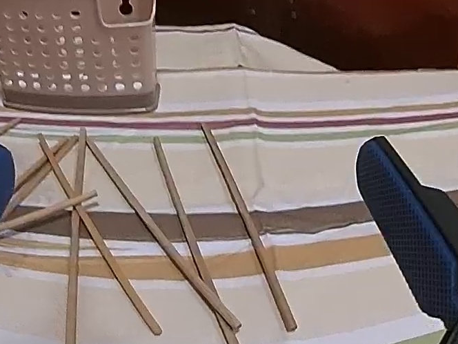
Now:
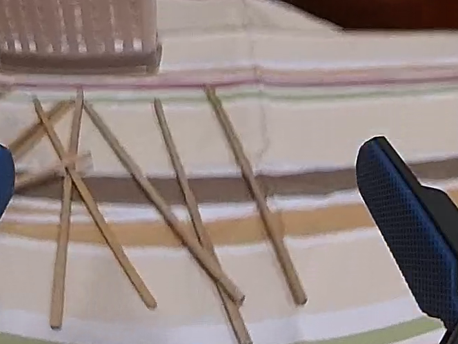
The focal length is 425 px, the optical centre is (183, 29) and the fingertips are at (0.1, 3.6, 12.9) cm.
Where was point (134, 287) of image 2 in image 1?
[140, 315]
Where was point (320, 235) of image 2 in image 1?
[309, 269]
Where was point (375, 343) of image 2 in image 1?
out of view
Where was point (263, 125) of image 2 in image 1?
[258, 164]
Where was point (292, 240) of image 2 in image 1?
[283, 273]
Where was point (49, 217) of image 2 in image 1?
[58, 252]
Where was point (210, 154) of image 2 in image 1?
[207, 192]
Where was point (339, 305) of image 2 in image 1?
[327, 331]
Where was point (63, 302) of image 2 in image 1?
[75, 330]
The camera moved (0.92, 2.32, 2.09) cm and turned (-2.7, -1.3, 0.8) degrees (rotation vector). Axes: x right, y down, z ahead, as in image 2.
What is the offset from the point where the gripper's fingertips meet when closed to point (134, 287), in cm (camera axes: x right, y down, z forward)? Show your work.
Same point in image 1: (140, 315)
Lens distortion: large, but it has little effect on this depth
Without the rotation = (140, 315) rotated by (2.7, 1.3, -0.8) degrees = (155, 287)
Parallax in x = 155 - 134 = 21 px
Pixels from centre = 155 - 183 = -28 px
Depth = (focal length * move right - pixels from centre * move ahead) / parallax = (425 * 0.92 - (-28) * 2.09) / 21 = (391 - (-58.52)) / 21 = 449.52 / 21 = 21.4 cm
Right of the camera ≈ -2.9 cm
Down from the camera ≈ 15.1 cm
Offset = (right, down, depth) - fingertips = (-2.9, 15.1, 21.4) - (0.1, 3.6, 12.9) = (-3.0, 11.5, 8.5) cm
Is that point where the fingertips would close? no
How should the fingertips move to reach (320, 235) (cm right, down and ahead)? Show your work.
Same point in image 1: (309, 269)
Lens distortion: too large to triangulate
Estimated depth ≈ 24.7 cm
Right of the camera ≈ 9.1 cm
Down from the camera ≈ 13.7 cm
Offset = (right, down, depth) - fingertips = (9.1, 13.7, 24.7) - (0.1, 3.6, 12.9) = (9.0, 10.1, 11.8) cm
Is that point where the fingertips would close? no
